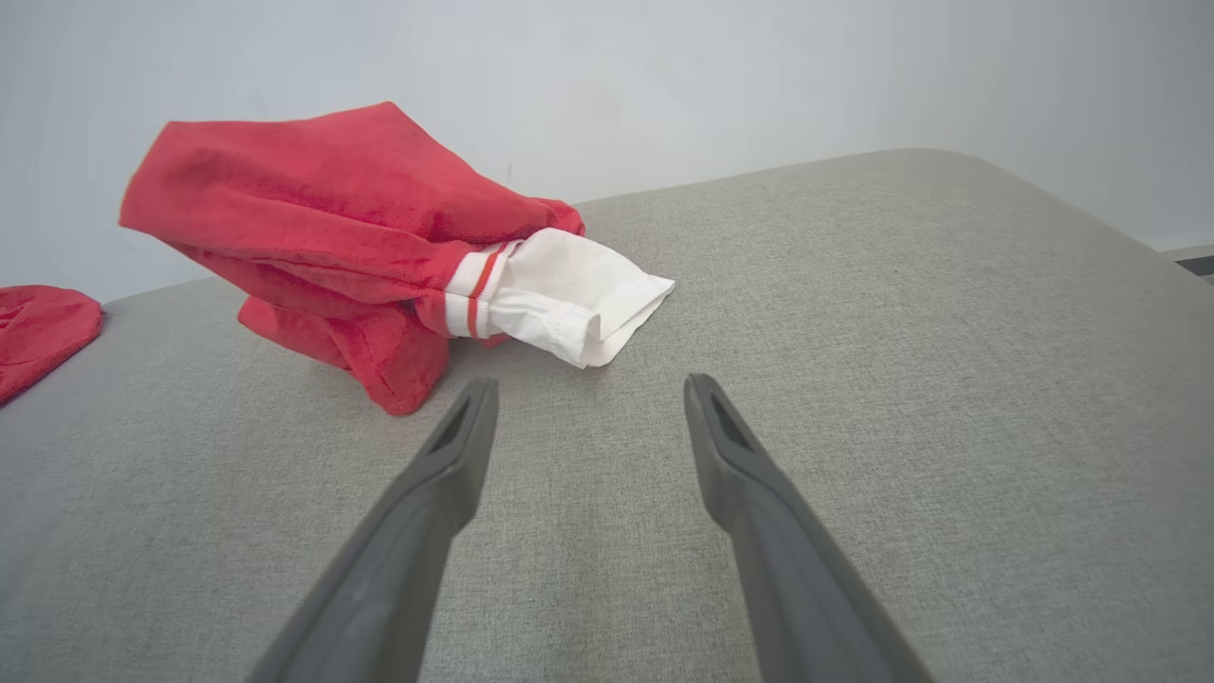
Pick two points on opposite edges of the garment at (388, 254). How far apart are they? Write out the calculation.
True span ≈ 12.7 cm
Endpoints: (324, 362), (451, 151)
Span in the image = √((451 - 324)² + (362 - 151)²) = 246 px
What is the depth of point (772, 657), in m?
0.064
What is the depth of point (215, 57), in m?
0.507
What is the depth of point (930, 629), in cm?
14.8
